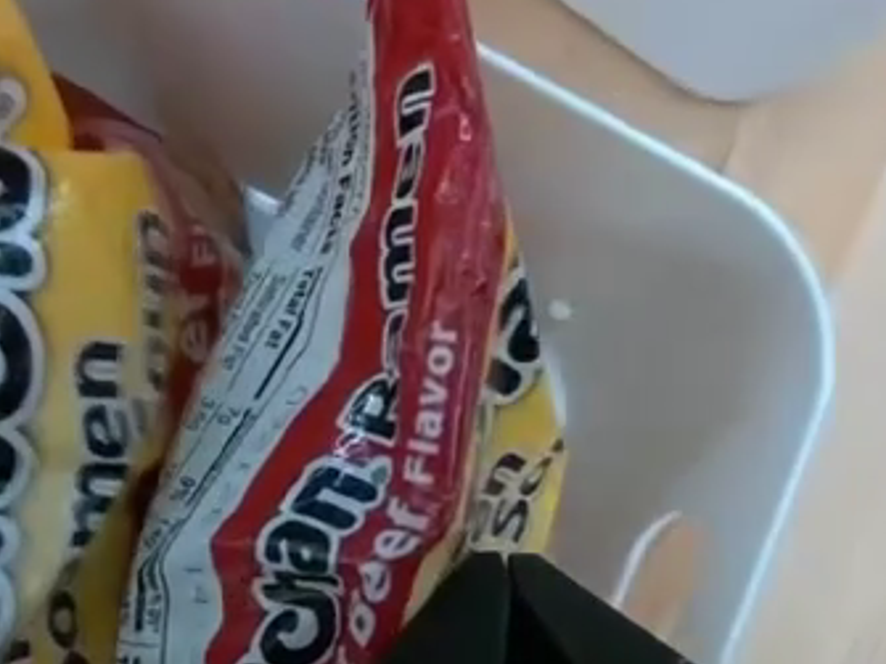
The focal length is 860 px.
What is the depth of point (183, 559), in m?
0.10
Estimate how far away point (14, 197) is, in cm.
9.1
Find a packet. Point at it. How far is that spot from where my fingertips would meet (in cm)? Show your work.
Where the fingertips would meet: at (501, 594), depth ≈ 11.0 cm
Packet: at (368, 437), depth ≈ 9.3 cm
Ahead = object depth − fingertip depth = 9.3 − 11.0 = -1.7 cm
Right of the fingertips ≈ -1.6 cm
Down from the fingertips ≈ -2.0 cm
Total distance = √(ahead² + right² + down²) = √((-1.7)² + (-1.6)² + (-2.0)²) = 3.1 cm
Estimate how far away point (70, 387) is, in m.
0.10
